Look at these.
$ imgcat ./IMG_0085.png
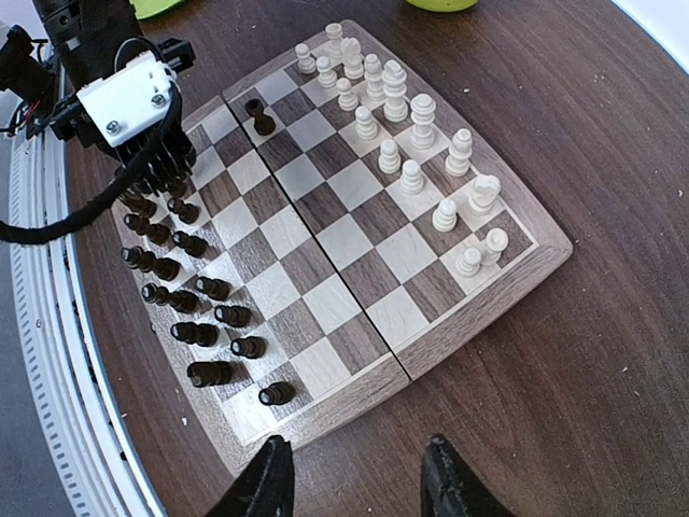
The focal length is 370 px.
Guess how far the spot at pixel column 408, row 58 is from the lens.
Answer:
~12.1 inches
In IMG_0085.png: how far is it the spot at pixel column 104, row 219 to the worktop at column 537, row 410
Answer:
~16.6 inches
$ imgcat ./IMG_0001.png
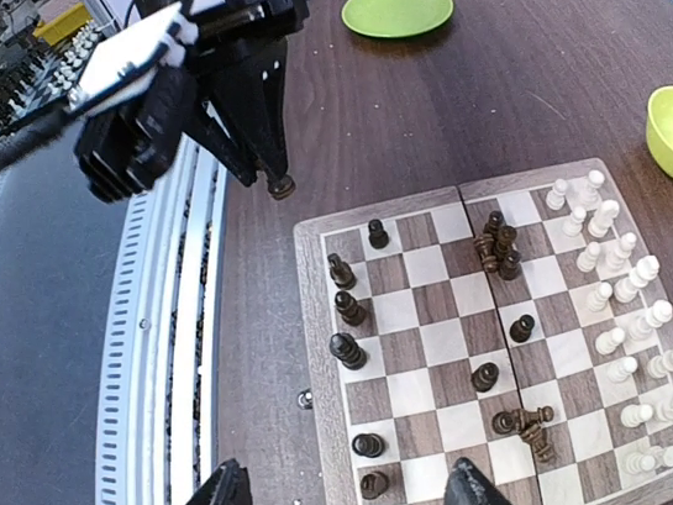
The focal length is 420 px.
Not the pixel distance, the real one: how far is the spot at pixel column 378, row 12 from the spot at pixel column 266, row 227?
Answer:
~14.0 inches
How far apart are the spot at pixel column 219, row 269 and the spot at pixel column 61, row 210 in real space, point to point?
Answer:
~11.3 inches
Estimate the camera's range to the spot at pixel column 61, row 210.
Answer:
~18.9 inches
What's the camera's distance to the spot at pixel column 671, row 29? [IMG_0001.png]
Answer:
~16.3 inches
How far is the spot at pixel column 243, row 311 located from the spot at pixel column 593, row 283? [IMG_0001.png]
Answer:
~11.4 inches
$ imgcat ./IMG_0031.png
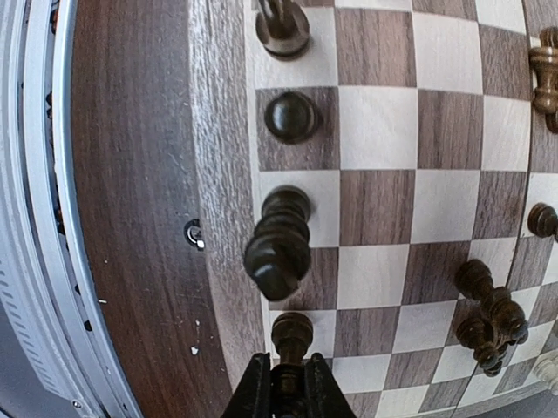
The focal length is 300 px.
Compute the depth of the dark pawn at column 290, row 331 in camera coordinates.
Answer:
~4.4 inches
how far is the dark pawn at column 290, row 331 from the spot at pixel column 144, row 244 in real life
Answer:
~3.6 inches
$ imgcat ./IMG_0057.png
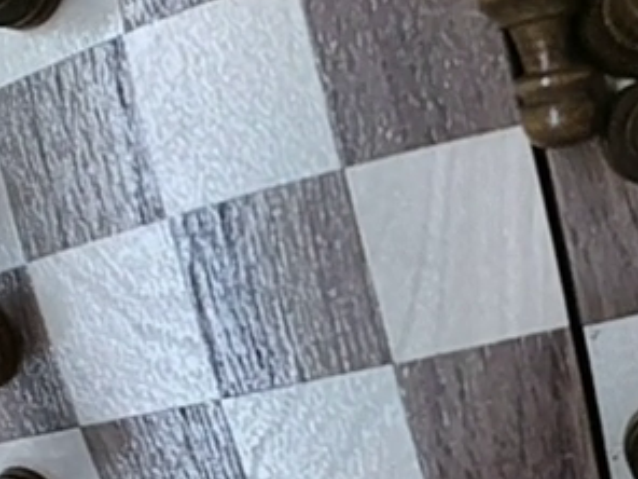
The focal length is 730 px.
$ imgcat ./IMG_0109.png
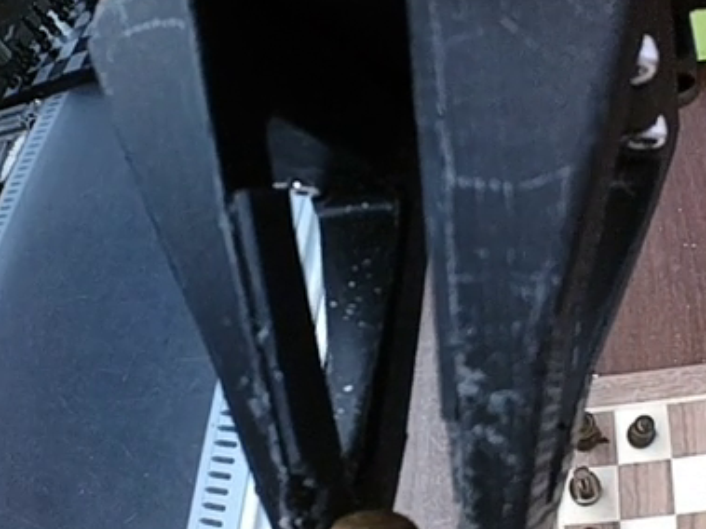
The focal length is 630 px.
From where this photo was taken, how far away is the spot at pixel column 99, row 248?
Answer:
~21.8 inches
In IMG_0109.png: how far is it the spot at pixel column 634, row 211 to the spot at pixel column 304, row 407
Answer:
~2.1 inches
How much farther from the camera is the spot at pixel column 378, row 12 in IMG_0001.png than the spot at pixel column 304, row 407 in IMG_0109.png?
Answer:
17.4 inches
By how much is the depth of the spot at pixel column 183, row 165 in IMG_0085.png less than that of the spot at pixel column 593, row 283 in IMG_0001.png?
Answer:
4.7 inches
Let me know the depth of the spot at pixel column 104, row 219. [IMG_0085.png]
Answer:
~12.5 inches
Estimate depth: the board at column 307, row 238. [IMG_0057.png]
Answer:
~4.4 inches
